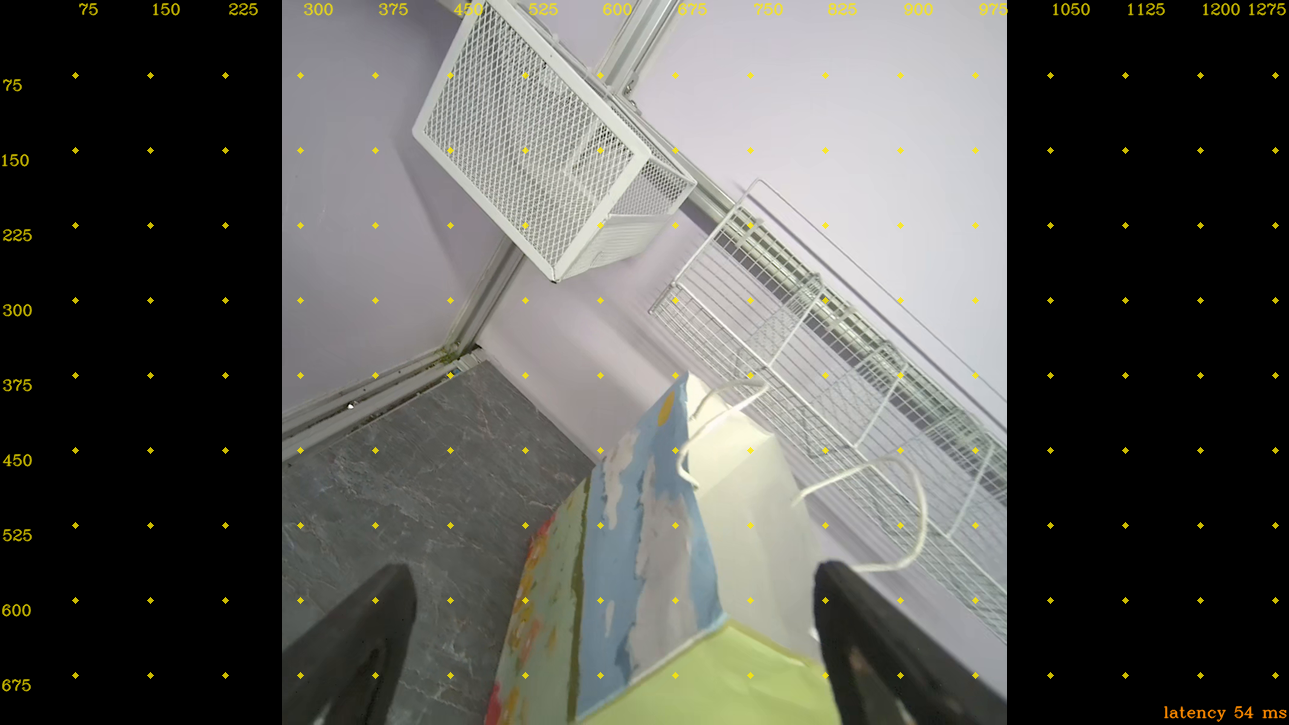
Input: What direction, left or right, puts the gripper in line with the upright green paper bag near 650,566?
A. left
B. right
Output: B. right
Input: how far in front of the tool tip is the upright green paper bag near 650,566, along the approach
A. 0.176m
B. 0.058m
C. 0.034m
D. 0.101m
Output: D. 0.101m
